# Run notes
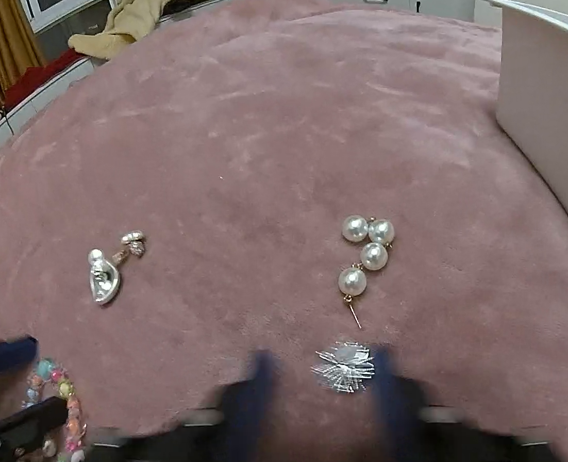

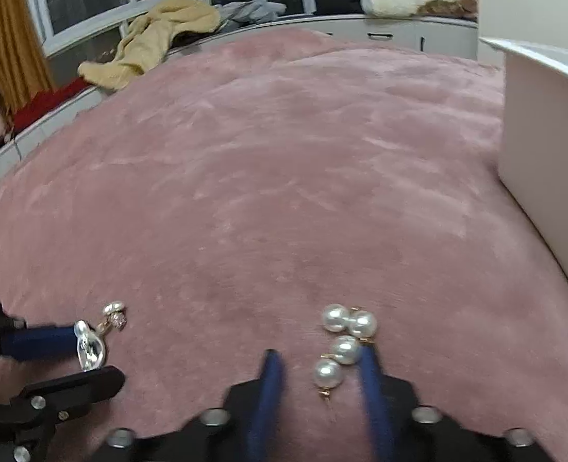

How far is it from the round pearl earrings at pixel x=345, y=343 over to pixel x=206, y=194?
about 14.1 cm

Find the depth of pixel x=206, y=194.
about 21.1 cm

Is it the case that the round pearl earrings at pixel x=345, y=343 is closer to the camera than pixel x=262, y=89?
yes

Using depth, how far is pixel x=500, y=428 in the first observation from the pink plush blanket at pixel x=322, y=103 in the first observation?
about 22.1 cm

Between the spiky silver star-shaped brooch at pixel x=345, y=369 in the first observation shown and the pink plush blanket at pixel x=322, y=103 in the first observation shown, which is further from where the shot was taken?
the pink plush blanket

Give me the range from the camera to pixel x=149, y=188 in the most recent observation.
about 23.7 cm

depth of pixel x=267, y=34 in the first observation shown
about 36.6 cm

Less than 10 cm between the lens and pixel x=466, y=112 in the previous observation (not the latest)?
no

